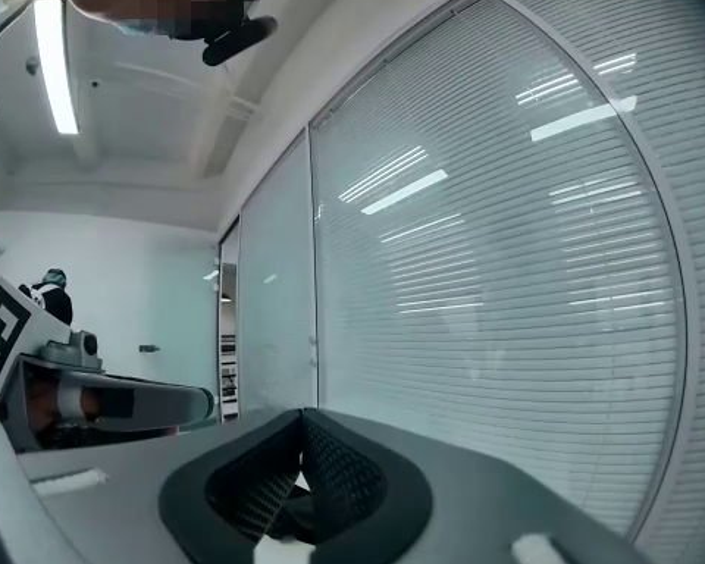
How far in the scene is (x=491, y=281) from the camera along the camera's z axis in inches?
24.07

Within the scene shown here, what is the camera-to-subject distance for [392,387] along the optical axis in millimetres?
774

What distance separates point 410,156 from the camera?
0.829 m

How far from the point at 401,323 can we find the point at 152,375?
12.086ft

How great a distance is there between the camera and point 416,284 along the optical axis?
0.764 metres

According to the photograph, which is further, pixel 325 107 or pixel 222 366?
pixel 222 366

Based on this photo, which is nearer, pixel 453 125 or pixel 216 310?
pixel 453 125

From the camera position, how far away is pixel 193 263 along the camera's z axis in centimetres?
305.8

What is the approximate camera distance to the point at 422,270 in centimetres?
75.5

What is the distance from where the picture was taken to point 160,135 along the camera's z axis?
94.90 inches

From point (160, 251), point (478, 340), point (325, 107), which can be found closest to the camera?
point (478, 340)

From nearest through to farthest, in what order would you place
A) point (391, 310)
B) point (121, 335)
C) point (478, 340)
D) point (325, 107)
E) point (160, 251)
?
point (478, 340) < point (391, 310) < point (325, 107) < point (121, 335) < point (160, 251)

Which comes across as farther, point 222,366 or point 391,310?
point 222,366

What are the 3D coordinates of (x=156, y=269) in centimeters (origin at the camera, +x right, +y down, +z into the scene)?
(-300.3, -27.5, 263.7)

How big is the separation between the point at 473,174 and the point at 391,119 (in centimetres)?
49.3

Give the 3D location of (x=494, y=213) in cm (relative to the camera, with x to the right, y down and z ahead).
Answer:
(42.1, -20.5, 61.9)

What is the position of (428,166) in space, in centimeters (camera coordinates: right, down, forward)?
(28.3, -41.8, 77.7)

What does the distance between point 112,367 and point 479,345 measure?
4126 millimetres

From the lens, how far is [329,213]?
1117 mm

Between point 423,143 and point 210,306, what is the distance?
3603 millimetres

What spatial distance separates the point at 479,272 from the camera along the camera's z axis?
24.98 inches

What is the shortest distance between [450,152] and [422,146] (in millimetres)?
123

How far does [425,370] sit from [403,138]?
89.2 cm
